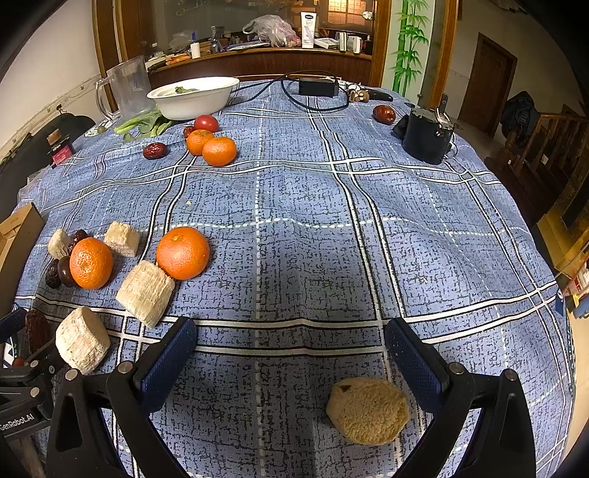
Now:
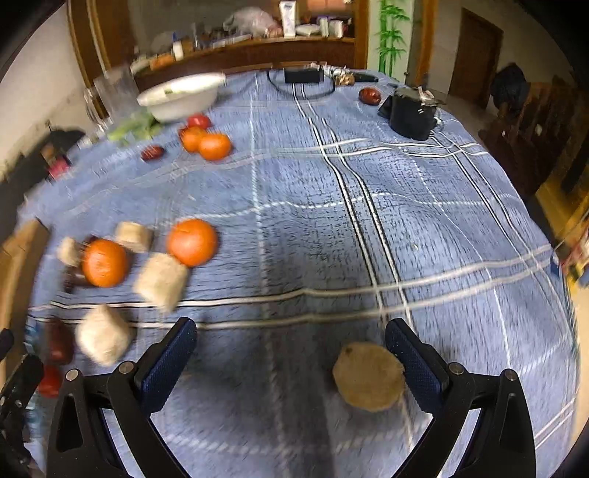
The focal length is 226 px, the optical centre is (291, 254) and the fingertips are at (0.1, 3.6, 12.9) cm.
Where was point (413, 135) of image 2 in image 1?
[426, 159]
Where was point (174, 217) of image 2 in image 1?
[168, 222]
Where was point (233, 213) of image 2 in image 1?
[231, 225]
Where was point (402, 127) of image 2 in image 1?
[415, 149]
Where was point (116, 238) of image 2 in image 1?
[106, 237]
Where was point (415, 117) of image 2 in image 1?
[430, 139]
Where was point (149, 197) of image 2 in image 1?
[145, 197]
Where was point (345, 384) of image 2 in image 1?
[340, 419]
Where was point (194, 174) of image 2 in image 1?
[195, 178]
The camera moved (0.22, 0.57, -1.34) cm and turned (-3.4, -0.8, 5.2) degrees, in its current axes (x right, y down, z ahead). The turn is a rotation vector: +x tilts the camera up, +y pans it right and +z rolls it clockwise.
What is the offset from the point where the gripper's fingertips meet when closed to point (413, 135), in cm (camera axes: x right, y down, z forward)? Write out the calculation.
Same point in image 1: (426, 159)
Lens distortion: significant, but it mostly cancels in the depth
Corrected for the turn = (426, 159) rotated by (3.4, 0.8, -5.2) degrees = (424, 129)
Disparity in x = 424 - 413 = 11 px
Pixels from centre = 424 - 291 = 133 px
Depth = (focal length * move right - pixels from centre * move ahead) / disparity = (226 * 0.22 - 133 * (-1.34)) / 11 = (49.72 - (-178.22)) / 11 = 227.94 / 11 = 20.7 cm
Right of the camera ≈ 14.1 cm
Down from the camera ≈ -13.6 cm
From the fingertips = (right, down, depth) - fingertips = (14.1, -13.6, 20.7) - (0.1, 3.6, 12.9) = (14.0, -17.2, 7.8) cm
Between the fingers? no
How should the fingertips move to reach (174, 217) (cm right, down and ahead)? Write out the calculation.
Same point in image 1: (168, 222)
Lens distortion: too large to triangulate
Depth by eye ≈ 16.9 cm
Right of the camera ≈ -9.7 cm
Down from the camera ≈ -3.0 cm
From the fingertips = (right, down, depth) - fingertips = (-9.7, -3.0, 16.9) - (0.1, 3.6, 12.9) = (-9.8, -6.6, 4.0) cm
Between the fingers? no
